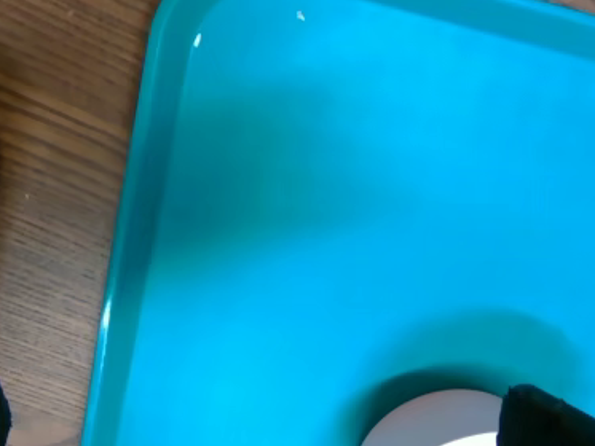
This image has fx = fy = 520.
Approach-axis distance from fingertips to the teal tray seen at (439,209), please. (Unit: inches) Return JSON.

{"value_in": 5.7}

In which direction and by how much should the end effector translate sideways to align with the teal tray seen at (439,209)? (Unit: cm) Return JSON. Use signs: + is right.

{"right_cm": 8.5}

